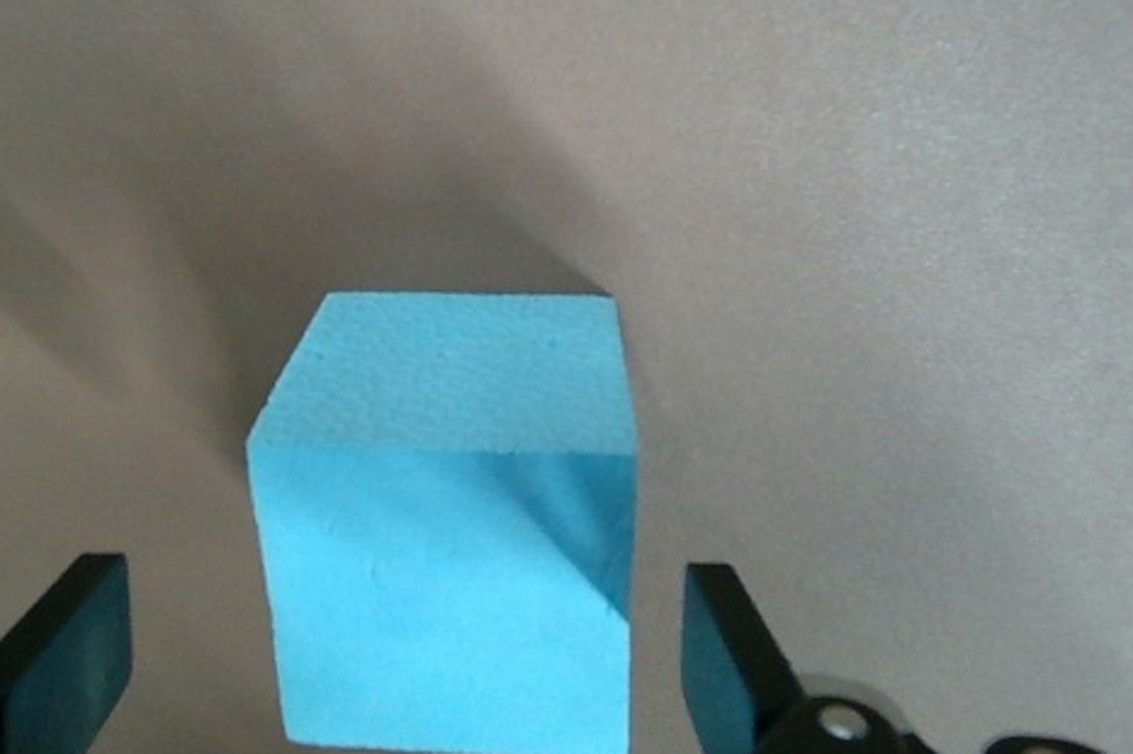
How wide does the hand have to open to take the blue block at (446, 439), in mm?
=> 57mm
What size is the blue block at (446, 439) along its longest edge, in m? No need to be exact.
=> 0.08m
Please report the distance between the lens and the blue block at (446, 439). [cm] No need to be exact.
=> 14cm
